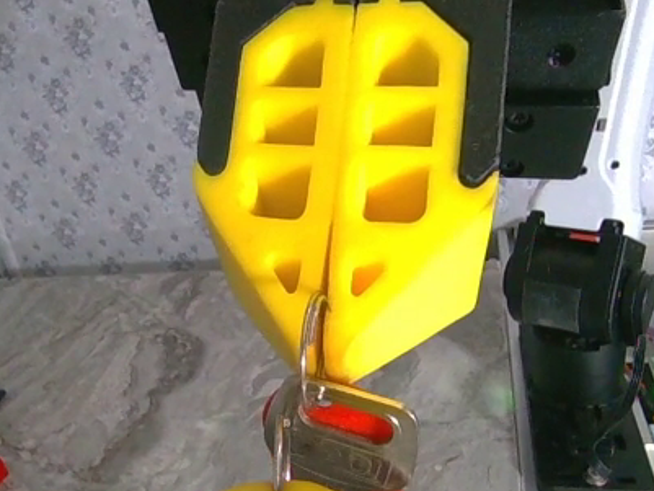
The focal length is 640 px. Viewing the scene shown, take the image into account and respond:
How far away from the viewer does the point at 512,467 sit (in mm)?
448

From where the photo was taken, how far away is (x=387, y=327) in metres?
0.101

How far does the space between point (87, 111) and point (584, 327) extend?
665 mm

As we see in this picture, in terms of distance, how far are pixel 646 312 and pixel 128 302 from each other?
0.548 metres

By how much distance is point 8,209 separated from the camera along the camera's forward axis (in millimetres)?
911

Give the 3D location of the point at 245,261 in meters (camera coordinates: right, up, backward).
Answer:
(-0.013, -0.003, -0.103)

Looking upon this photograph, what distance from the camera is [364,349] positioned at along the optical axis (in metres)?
0.100

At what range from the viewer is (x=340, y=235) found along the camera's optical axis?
4.00 inches

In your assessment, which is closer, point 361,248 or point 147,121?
point 361,248

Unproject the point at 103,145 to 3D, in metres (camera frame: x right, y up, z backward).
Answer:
(-0.299, 0.133, -0.839)

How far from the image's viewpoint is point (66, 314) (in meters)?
0.744

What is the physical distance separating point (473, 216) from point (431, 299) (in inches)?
0.58

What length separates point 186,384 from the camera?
58.3cm

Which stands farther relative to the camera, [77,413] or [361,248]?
[77,413]

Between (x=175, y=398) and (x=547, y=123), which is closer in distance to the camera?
(x=547, y=123)

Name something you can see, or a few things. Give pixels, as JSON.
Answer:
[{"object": "keyring", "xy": [304, 395]}]

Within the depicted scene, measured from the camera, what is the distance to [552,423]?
46.6 centimetres

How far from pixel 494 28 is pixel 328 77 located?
0.029 m
